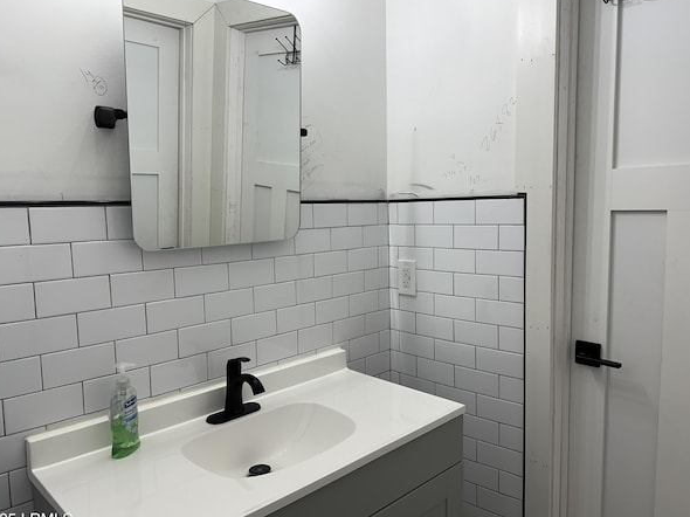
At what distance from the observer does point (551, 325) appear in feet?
5.22

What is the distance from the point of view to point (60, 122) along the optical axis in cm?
118

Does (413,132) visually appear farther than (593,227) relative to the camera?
Yes

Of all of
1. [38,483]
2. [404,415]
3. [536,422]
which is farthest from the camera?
[536,422]

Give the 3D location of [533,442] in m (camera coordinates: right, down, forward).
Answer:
(0.59, 0.58, 1.66)

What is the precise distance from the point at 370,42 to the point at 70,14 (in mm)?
1012

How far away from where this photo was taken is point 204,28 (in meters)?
1.37

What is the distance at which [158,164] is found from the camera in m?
1.30

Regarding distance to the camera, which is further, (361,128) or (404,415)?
(361,128)

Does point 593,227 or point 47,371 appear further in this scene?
point 593,227

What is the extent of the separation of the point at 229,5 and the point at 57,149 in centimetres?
60

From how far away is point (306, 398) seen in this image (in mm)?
1560

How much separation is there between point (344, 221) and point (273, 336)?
0.47 meters

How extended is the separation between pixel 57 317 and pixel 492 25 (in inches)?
58.3

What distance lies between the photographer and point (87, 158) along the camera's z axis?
1.22 meters

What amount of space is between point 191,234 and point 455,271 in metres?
0.89

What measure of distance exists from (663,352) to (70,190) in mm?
1600

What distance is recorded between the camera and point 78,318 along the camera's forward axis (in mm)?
1223

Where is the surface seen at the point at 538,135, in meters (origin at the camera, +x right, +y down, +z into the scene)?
(0.57, -0.36, 1.56)

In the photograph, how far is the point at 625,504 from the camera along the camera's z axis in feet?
5.28

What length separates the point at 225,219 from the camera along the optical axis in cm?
146

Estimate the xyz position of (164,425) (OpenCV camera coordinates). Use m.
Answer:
(-0.46, 0.43, 1.35)

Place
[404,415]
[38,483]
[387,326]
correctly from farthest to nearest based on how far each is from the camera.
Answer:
1. [387,326]
2. [404,415]
3. [38,483]
